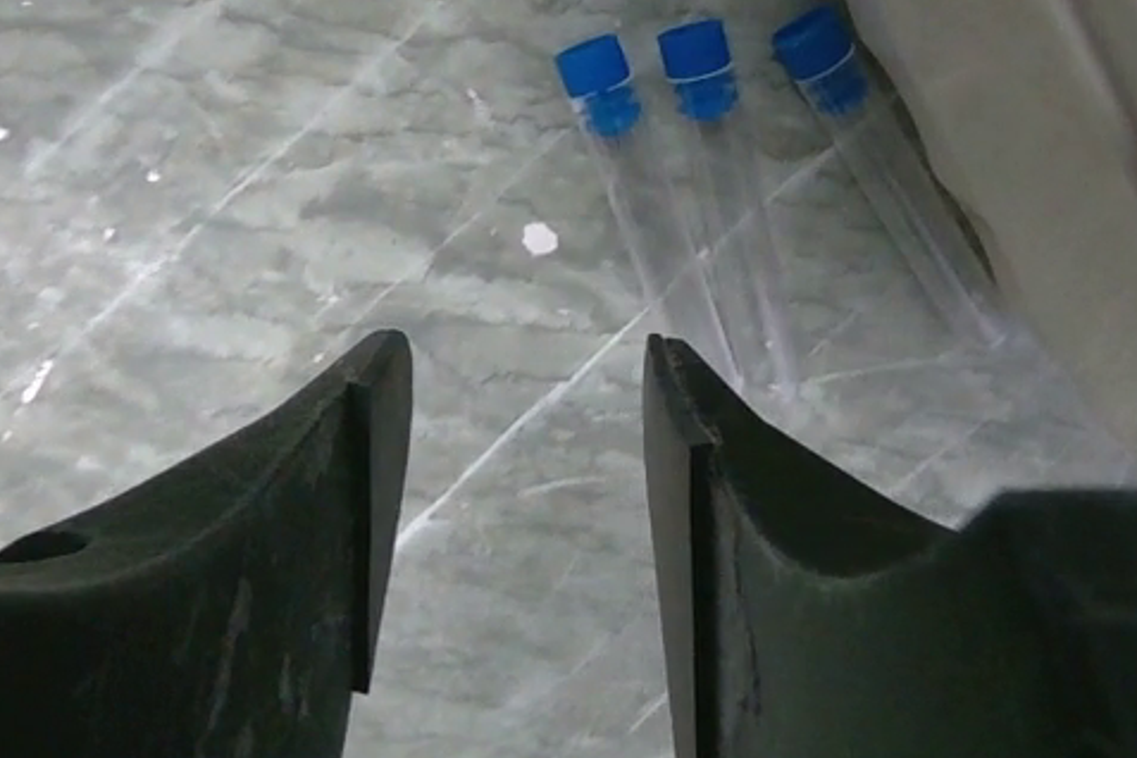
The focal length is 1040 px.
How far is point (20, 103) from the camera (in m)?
0.193
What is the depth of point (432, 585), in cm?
23.2
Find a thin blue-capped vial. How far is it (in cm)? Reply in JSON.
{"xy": [740, 253], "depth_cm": 21.7}
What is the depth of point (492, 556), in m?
0.231
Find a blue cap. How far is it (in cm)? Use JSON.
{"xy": [692, 44], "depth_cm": 19.4}
